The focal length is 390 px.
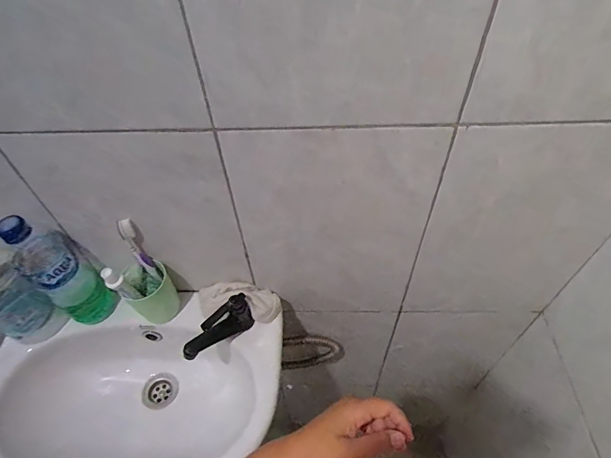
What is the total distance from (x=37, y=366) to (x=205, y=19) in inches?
23.81

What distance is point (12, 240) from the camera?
50.2 centimetres

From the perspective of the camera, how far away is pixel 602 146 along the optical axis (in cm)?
40.4

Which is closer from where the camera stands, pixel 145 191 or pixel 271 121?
pixel 271 121

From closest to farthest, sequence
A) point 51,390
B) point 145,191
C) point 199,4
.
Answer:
point 199,4 < point 145,191 < point 51,390

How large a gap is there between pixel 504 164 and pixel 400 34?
19.7 cm

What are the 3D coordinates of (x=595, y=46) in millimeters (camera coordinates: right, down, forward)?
(246, -154, 332)

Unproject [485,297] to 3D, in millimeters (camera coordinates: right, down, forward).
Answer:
(301, 115, 653)

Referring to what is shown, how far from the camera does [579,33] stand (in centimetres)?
32.6

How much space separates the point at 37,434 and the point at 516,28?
840 millimetres

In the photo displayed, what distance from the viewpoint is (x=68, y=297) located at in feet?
1.92

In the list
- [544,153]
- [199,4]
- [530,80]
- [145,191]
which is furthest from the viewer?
[145,191]

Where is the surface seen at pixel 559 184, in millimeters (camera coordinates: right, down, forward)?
(288, -51, 445)

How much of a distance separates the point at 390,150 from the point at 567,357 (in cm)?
46.6

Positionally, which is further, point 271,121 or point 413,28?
point 271,121

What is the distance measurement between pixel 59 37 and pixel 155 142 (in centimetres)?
13.7

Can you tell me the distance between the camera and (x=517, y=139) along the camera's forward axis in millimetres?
406

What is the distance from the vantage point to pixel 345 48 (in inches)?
13.10

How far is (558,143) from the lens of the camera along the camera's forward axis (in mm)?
403

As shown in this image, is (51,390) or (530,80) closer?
(530,80)

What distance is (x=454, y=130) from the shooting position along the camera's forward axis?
15.80 inches

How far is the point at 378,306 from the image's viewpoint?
692 millimetres

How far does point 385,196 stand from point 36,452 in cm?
67.7
